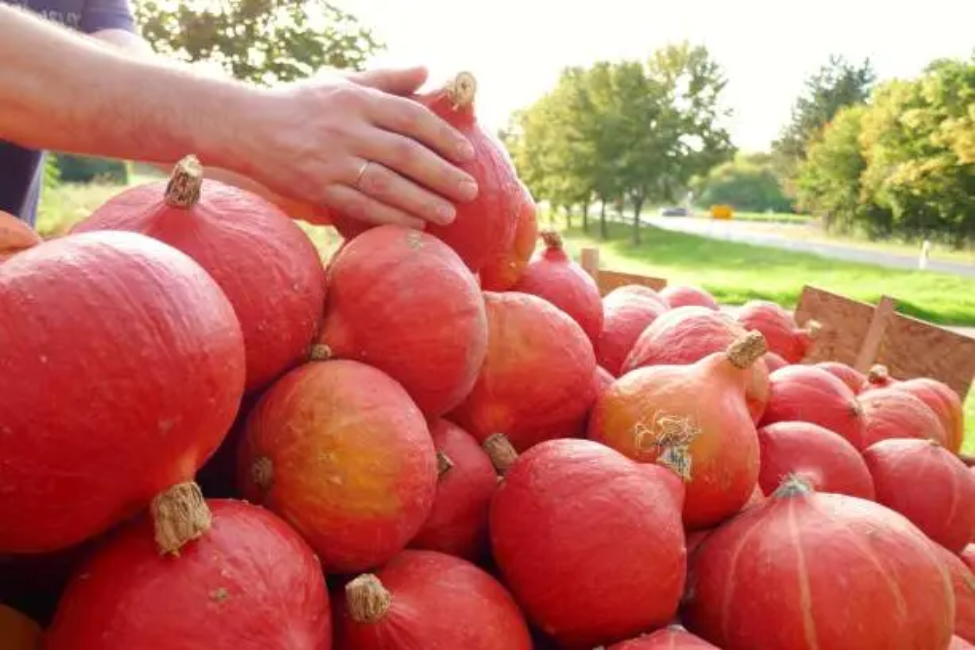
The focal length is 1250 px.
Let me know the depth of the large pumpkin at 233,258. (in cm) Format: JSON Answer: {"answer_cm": 90}
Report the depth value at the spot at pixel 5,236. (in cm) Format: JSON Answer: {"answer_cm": 92}
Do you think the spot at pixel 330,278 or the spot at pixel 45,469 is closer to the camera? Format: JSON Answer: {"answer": "spot at pixel 45,469"}
